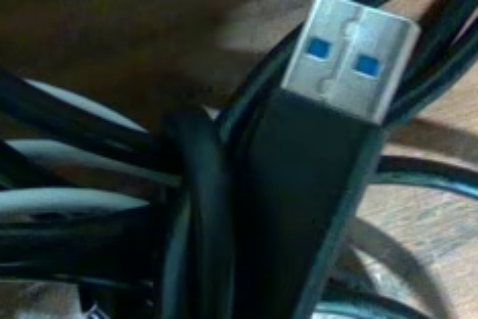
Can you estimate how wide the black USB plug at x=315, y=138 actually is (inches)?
0.6 in wide.

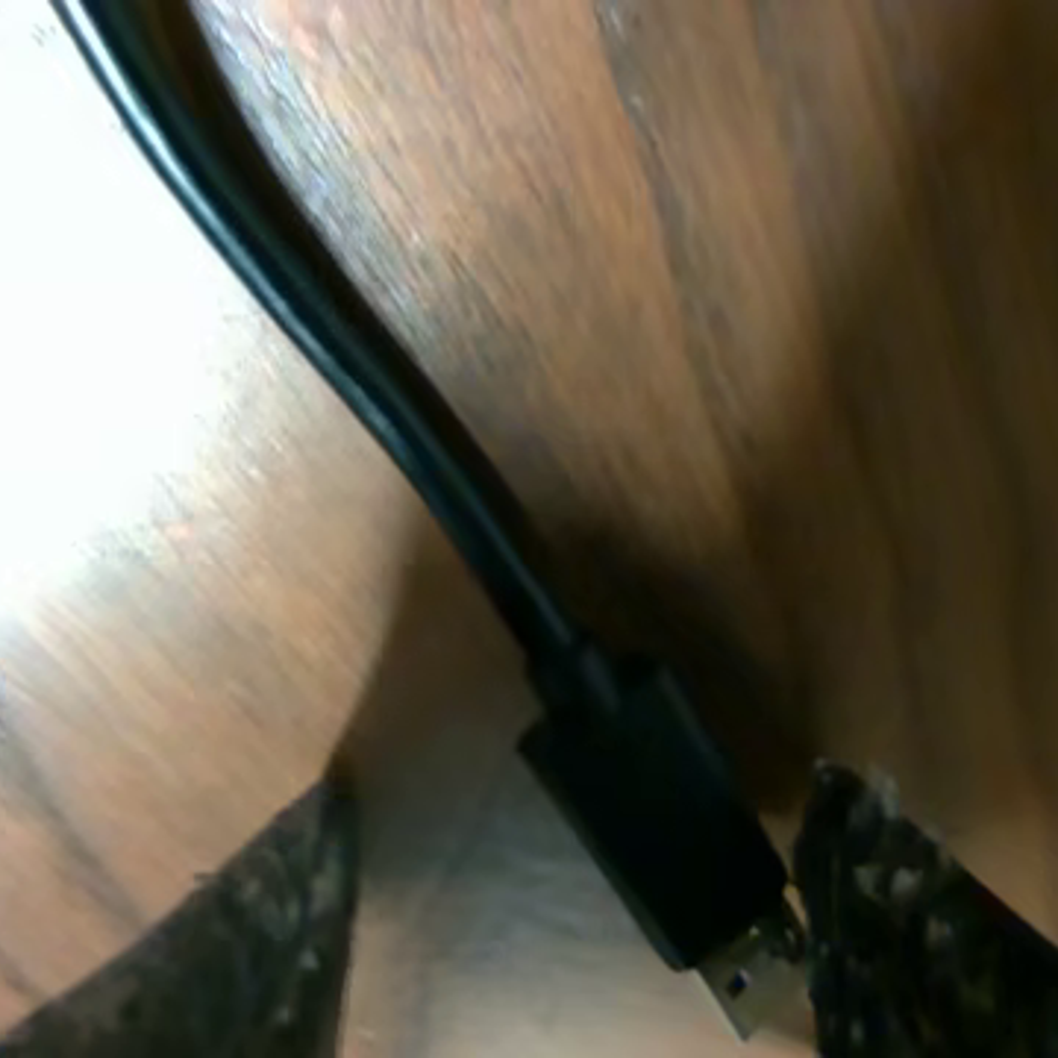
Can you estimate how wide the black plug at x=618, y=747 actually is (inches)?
0.5 in wide.

